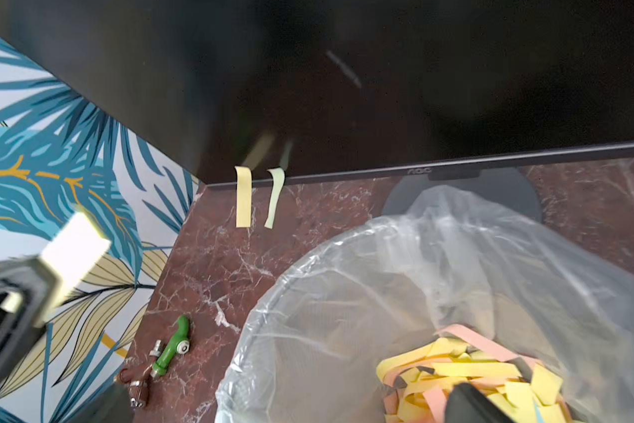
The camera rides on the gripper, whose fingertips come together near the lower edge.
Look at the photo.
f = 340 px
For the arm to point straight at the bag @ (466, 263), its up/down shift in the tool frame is 2.8 centimeters down.
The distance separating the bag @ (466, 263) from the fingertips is 14.8 centimeters.
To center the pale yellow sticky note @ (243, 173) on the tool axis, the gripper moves 5.9 centimeters to the left and 6.8 centimeters down.
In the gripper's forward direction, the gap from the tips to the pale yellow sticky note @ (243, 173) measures 33.8 centimeters.
